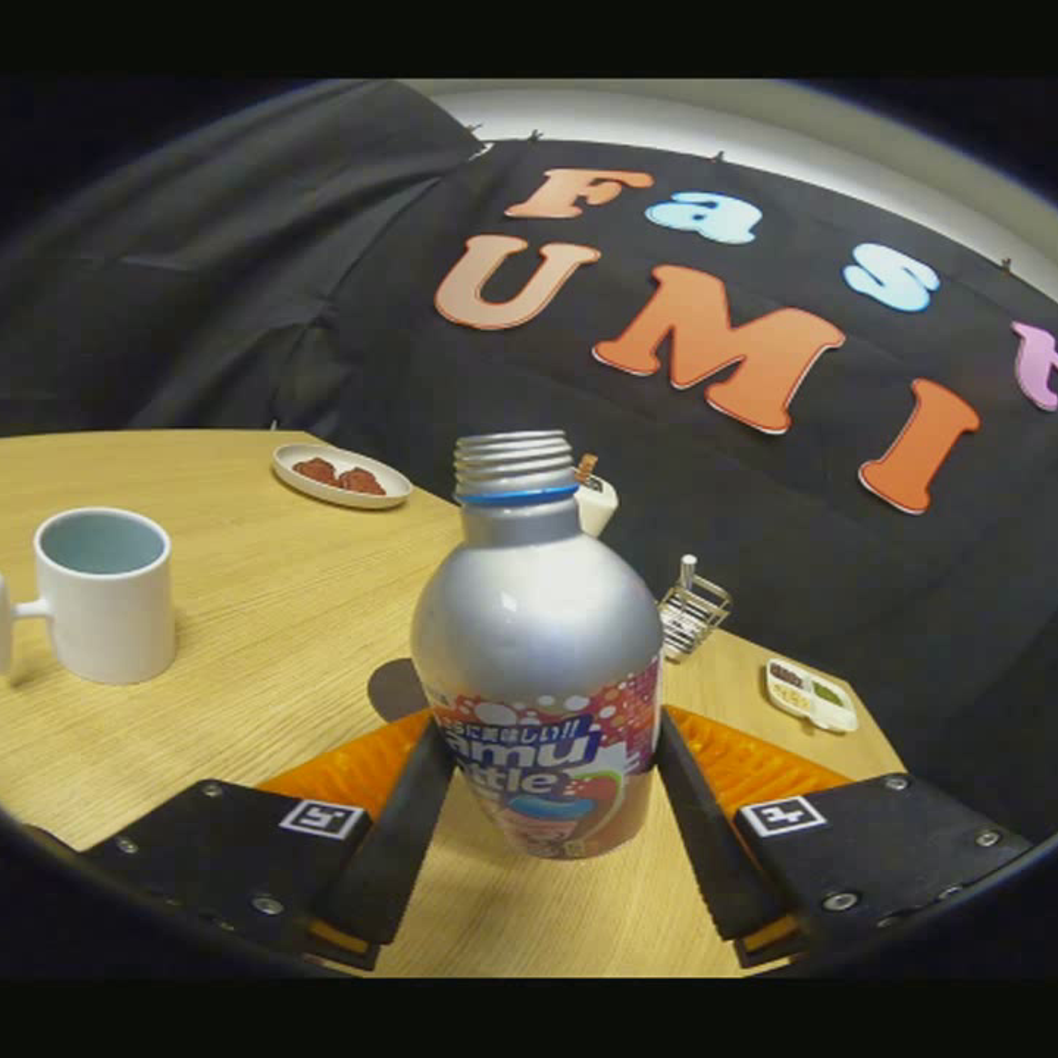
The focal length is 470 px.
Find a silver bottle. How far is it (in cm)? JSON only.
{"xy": [537, 637], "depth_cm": 10.2}
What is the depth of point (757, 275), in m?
0.681
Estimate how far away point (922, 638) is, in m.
0.671
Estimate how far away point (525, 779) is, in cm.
11.3
